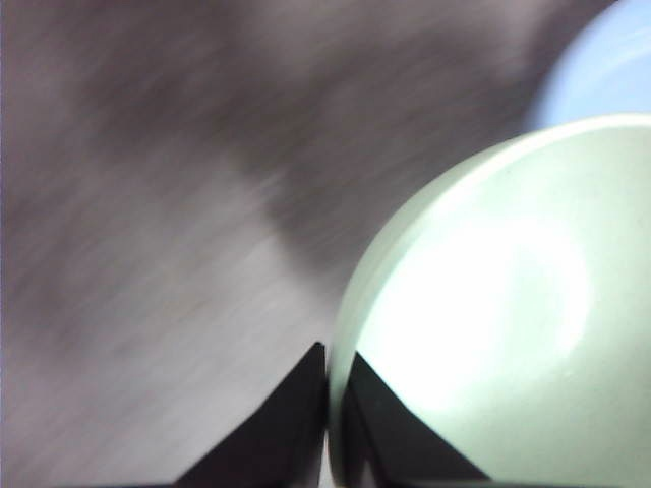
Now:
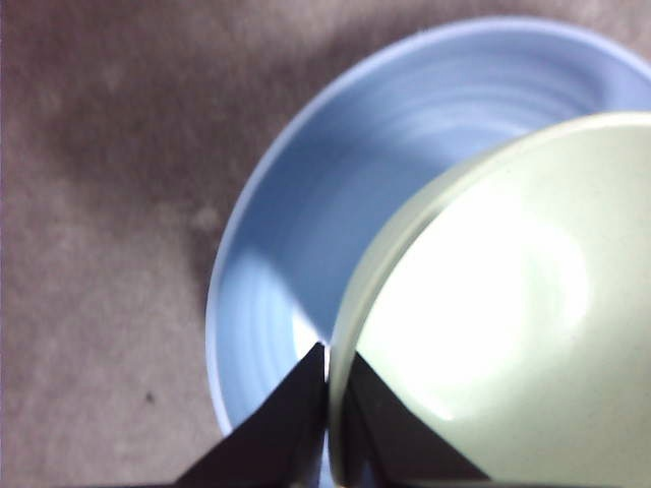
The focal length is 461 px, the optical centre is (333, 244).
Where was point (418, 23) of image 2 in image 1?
out of view
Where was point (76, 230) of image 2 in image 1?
[426, 61]
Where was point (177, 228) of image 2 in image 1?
[486, 79]
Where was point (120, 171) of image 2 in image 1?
[464, 28]
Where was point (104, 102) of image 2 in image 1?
out of view
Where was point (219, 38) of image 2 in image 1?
out of view
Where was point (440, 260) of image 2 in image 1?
out of view
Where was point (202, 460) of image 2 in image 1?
on the gripper
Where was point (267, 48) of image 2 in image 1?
out of view
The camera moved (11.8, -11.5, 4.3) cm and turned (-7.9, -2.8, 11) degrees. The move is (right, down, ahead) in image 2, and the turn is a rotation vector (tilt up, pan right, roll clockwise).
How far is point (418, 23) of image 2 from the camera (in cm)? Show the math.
Same point in image 1: out of view, so can't triangulate
Depth ≈ 16.4 cm
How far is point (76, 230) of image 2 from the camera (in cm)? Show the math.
Same point in image 1: (426, 61)
Lens distortion: small
Corrected for the turn = (426, 61) rotated by (7.9, 2.8, -11) degrees = (411, -38)
Parallax in x = 411 − 76 = 335 px
Pixels from centre = 411 − 333 = 78 px
Depth = (focal length × move right − pixels from centre × move ahead) / parallax = (461 × 11.8 − 78 × 4.3) / 335 = (5439.8 − 335.4) / 335 = 5104.4 / 335 = 15.2 cm
